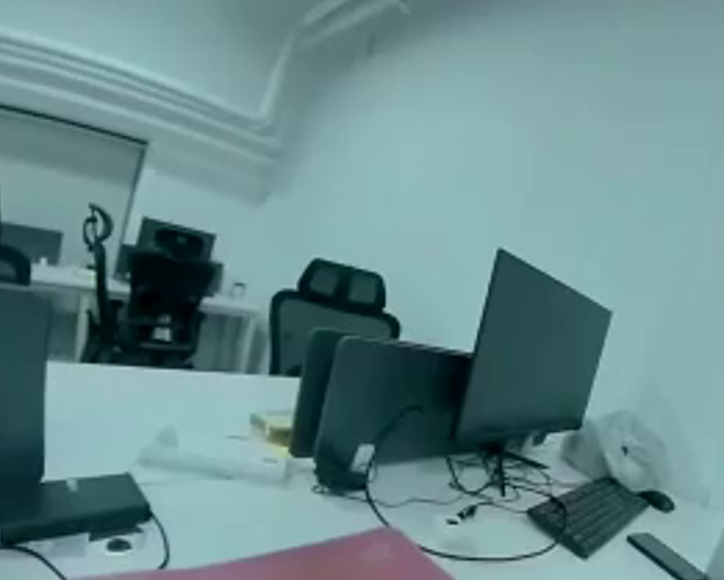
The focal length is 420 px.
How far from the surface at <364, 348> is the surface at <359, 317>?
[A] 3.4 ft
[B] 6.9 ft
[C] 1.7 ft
A
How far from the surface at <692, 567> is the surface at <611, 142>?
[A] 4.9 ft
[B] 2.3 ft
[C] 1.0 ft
A
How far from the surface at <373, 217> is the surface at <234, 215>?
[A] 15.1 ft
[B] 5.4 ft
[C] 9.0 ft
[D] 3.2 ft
B
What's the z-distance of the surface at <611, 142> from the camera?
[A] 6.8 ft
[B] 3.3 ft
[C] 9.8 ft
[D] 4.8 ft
D
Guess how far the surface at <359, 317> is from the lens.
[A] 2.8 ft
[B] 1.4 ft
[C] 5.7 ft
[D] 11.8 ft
C
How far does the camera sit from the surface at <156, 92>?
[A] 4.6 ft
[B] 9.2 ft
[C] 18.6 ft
B
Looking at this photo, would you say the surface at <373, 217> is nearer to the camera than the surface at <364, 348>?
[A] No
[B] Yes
A
